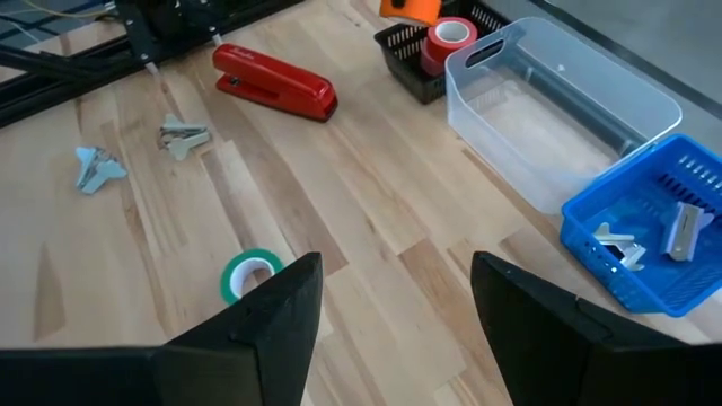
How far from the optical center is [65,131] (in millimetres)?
506

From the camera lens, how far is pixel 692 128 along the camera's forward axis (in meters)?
1.481

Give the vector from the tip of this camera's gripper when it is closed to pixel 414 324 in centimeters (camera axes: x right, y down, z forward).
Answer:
(3.3, 9.3, 22.6)

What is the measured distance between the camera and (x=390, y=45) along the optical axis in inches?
19.00

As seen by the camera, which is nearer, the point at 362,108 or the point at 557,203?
the point at 557,203

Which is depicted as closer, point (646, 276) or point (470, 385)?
point (470, 385)

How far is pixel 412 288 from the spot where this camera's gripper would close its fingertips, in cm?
25.3

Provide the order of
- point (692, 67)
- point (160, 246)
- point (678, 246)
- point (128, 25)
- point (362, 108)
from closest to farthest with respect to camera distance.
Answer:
point (678, 246) → point (160, 246) → point (362, 108) → point (128, 25) → point (692, 67)

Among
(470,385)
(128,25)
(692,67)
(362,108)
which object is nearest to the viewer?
(470,385)

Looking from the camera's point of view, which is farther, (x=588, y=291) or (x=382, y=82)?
(x=382, y=82)

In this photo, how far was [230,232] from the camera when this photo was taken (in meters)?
0.402

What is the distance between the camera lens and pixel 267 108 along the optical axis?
1.622 feet

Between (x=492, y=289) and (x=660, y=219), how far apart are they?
373mm

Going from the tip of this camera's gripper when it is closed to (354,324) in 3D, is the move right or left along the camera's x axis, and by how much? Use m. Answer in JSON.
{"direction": "left", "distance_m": 0.023}

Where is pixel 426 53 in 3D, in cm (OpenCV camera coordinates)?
(7.8, -19.7, 47.8)

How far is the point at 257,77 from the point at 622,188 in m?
0.434

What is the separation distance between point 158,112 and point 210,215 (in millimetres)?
208

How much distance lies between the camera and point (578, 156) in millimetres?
410

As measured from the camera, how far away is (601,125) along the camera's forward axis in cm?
41.2

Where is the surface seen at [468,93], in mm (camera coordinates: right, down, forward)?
(130, -143, 469)

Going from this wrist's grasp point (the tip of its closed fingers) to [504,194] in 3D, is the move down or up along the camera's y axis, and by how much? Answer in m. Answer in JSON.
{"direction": "up", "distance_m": 0.028}

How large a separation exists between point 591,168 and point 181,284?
1.506ft

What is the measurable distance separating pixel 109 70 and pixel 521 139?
59.4cm

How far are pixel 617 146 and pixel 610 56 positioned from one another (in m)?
1.724

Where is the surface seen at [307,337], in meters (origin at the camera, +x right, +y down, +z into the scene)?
(-0.015, 0.032, 0.088)

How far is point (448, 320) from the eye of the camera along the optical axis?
1.096 feet

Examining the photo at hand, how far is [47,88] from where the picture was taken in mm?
528
